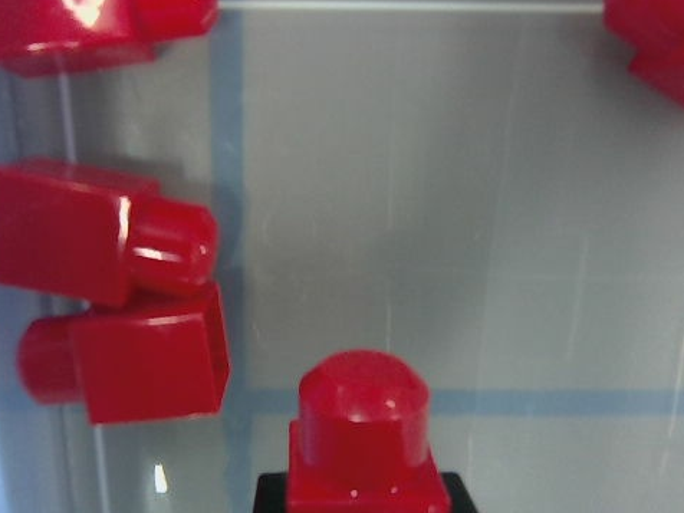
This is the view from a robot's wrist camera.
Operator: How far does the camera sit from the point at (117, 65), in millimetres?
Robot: Around 183 mm
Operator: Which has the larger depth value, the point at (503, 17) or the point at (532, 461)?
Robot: The point at (532, 461)
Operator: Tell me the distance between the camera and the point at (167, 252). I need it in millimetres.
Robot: Around 176 mm
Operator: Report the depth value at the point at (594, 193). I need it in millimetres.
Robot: Around 215 mm
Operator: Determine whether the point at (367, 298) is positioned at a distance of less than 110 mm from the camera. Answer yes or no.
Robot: No
